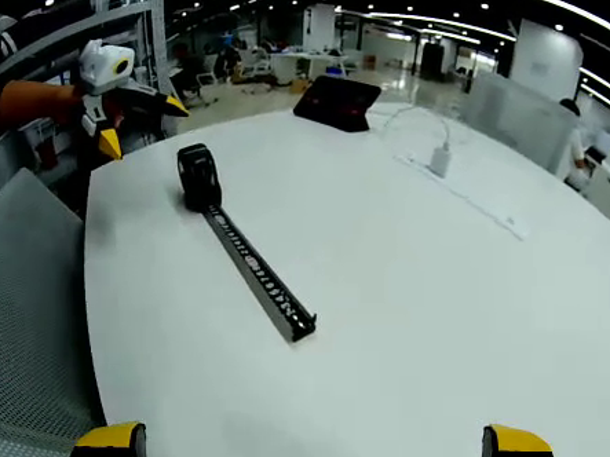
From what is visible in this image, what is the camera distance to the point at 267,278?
28.4cm

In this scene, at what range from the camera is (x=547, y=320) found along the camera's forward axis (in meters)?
0.243

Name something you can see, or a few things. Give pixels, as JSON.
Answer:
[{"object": "grey mesh chair", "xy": [2, 332]}]

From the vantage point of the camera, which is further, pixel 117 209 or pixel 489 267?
pixel 117 209

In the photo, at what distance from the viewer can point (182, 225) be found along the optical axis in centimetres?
36.4

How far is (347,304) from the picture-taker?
10.39 inches

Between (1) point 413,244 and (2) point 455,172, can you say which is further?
(2) point 455,172

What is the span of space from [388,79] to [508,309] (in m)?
5.188

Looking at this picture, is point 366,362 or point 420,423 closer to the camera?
point 420,423

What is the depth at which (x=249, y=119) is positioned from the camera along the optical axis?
2.510 ft

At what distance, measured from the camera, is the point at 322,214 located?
0.377 metres

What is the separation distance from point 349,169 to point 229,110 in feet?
10.854

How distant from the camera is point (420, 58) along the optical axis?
4762mm

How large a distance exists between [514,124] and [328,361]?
117.4cm

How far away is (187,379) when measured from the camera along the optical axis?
0.661 ft

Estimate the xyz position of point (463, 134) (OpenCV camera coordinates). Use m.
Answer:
(0.443, -0.291, 0.722)

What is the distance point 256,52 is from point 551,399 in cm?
549.1

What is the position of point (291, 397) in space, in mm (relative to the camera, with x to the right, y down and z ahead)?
(-11, 126, 193)
